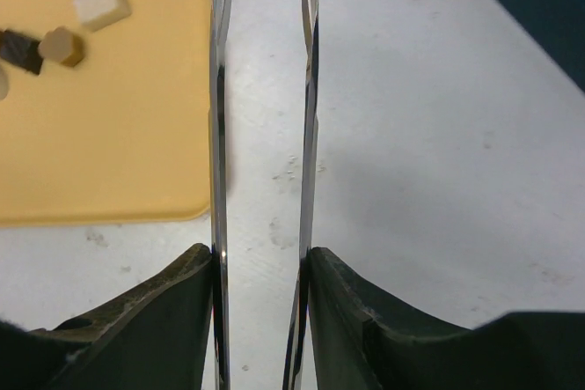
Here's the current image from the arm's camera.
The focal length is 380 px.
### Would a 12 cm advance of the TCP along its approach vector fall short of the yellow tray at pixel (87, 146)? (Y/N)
Y

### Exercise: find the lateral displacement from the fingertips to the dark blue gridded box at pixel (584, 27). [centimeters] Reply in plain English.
Measured left/right from the fingertips, the dark blue gridded box sits 16.9 cm right.

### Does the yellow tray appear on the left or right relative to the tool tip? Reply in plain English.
From the hand's current position, the yellow tray is to the left.

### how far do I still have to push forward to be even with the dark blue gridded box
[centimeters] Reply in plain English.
Measured along the approach axis, the fingertips are short of the dark blue gridded box by 11.6 cm.

